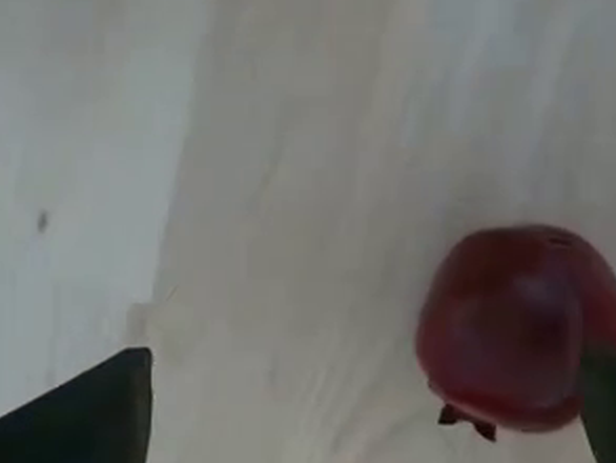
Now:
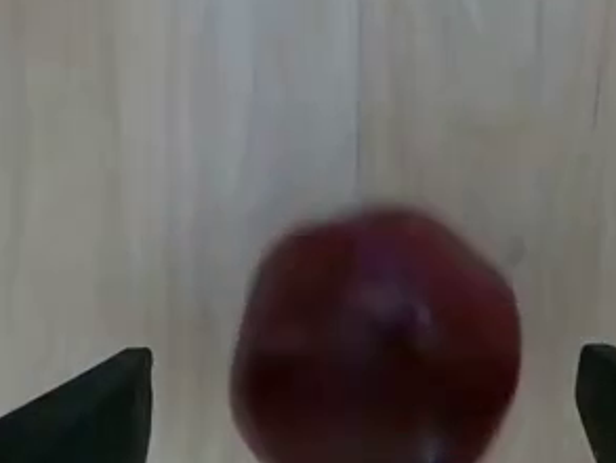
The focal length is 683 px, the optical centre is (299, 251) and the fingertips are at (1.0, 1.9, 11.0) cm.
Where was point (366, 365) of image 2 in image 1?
[526, 327]
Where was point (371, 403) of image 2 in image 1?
[522, 351]
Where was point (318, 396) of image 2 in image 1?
[486, 340]
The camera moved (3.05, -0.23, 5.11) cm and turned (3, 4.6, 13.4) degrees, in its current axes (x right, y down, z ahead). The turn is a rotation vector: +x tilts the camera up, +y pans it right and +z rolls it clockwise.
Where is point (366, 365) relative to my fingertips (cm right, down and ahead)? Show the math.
Match in image 1: (526, 327)
Lens distortion: small
Corrected for the turn = (526, 327) rotated by (-3, -4.6, -13.4) degrees = (483, 313)
Disparity in x = 483 − 366 = 117 px
Pixels from centre = 483 − 299 = 184 px
Depth = (focal length × move right − pixels from centre × move ahead) / disparity = (683 × 3.05 − 184 × 5.11) / 117 = (2083.15 − 940.24) / 117 = 1142.91 / 117 = 9.8 cm
Right of the camera = (x − centre x) × depth / focal length = (366 − 299) × 9.8 / 683 = 1.0 cm
Down from the camera = (y − centre y) × depth / focal length = (365 − 251) × 9.8 / 683 = 1.6 cm
Offset = (right, down, depth) − fingertips = (1.0, 1.6, 9.8) − (1.0, 1.9, 11.0) = (0.0, -0.3, -1.2) cm
Between the fingers? yes
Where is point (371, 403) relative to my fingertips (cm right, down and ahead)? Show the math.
Match in image 1: (522, 351)
Lens distortion: small
Corrected for the turn = (522, 351) rotated by (-3, -4.6, -13.4) degrees = (485, 337)
Disparity in x = 485 − 371 = 114 px
Pixels from centre = 485 − 299 = 186 px
Depth = (focal length × move right − pixels from centre × move ahead) / disparity = (683 × 3.05 − 186 × 5.11) / 114 = (2083.15 − 950.46) / 114 = 1132.69 / 114 = 9.9 cm
Right of the camera = (x − centre x) × depth / focal length = (371 − 299) × 9.9 / 683 = 1.0 cm
Down from the camera = (y − centre y) × depth / focal length = (403 − 251) × 9.9 / 683 = 2.2 cm
Offset = (right, down, depth) − fingertips = (1.0, 2.2, 9.9) − (1.0, 1.9, 11.0) = (0.0, 0.3, -1.1) cm
Between the fingers? yes
